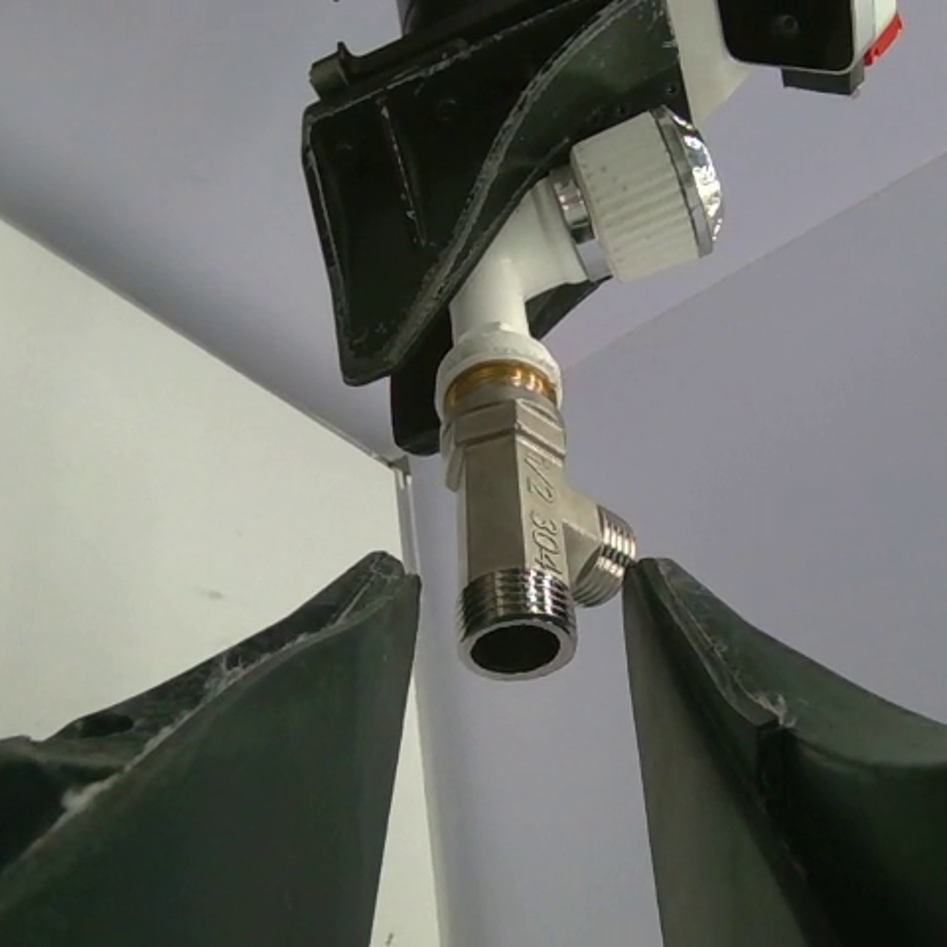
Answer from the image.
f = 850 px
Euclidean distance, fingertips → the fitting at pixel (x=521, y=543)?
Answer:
0.6 centimeters
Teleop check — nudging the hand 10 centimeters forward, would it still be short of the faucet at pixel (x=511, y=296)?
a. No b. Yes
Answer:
a
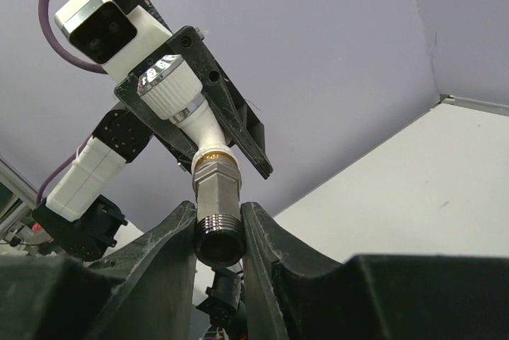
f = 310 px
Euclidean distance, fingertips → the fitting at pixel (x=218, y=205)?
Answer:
2.2 centimeters
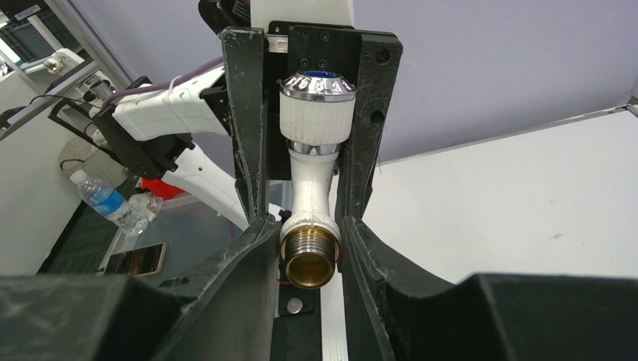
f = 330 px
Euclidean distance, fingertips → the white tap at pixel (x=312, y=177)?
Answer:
2.1 centimeters
